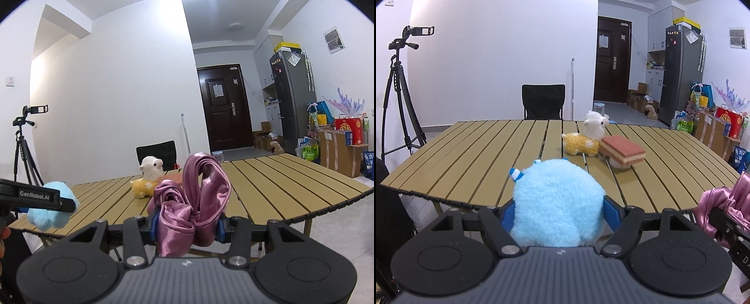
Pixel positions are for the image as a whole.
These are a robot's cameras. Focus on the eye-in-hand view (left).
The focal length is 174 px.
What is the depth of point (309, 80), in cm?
204.5
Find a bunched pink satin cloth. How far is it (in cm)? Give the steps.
Pixel: (194, 205)
Edges: (153, 194), (220, 217)
Apparent span = sqrt((220 - 153)^2 + (217 - 194)^2) = 71 px
Real span: about 5.0 cm
Distance from the camera = focal length * real span / apparent span = 174 * 5.0 / 71 = 12.3 cm
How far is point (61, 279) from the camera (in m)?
0.036
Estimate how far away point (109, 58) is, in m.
1.736
